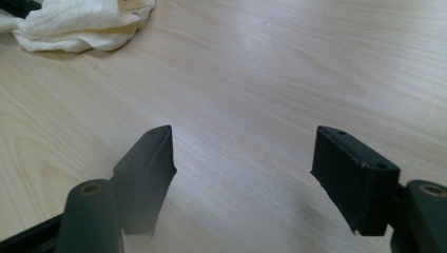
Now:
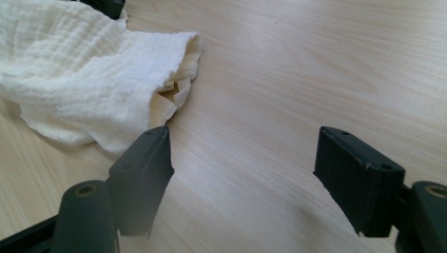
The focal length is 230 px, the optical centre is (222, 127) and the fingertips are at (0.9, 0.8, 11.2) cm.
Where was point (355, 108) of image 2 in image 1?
[344, 112]
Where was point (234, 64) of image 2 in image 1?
[221, 67]
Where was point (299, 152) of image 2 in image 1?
[288, 159]
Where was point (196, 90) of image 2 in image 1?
[180, 94]
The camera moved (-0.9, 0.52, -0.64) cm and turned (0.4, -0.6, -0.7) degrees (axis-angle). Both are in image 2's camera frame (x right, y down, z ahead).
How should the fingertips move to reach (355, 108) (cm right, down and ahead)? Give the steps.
Match in image 1: (344, 112)
Lens distortion: small
Corrected for the turn = (344, 112) rotated by (-0.4, 0.6, 0.7) degrees = (347, 115)
Shift in x = 347 − 355 = -8 px, too small to triangulate
Depth ≈ 15.3 cm
Right of the camera ≈ 9.0 cm
Down from the camera ≈ -1.3 cm
From the fingertips = (right, down, depth) − fingertips = (9.0, -1.3, 15.3) − (0.9, 0.8, 11.2) = (8.1, -2.1, 4.1) cm
Would closing now pinch that exact spot? no
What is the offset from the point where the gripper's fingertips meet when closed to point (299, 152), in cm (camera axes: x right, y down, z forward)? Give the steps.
Match in image 1: (288, 159)
Lens distortion: small
Corrected for the turn = (288, 159) rotated by (-0.4, 0.6, 0.7) degrees = (290, 162)
Shift in y = 162 − 152 = 10 px
Pixels from centre = 162 − 127 = 35 px
Depth = (focal length × move down − pixels from centre × move ahead) ÷ shift = (230 × 0.52 − 35 × (-0.64)) ÷ 10 = (119.6 − (-22.4)) ÷ 10 = 142 ÷ 10 = 14.2 cm
Right of the camera = (x − centre x) × depth ÷ focal length = (299 − 222) × 14.2 ÷ 230 = 4.8 cm
Down from the camera = (y − centre y) × depth ÷ focal length = (152 − 127) × 14.2 ÷ 230 = 1.5 cm
From the fingertips = (right, down, depth) − fingertips = (4.8, 1.5, 14.2) − (0.9, 0.8, 11.2) = (3.9, 0.7, 3.0) cm
Would closing now pinch that exact spot? no
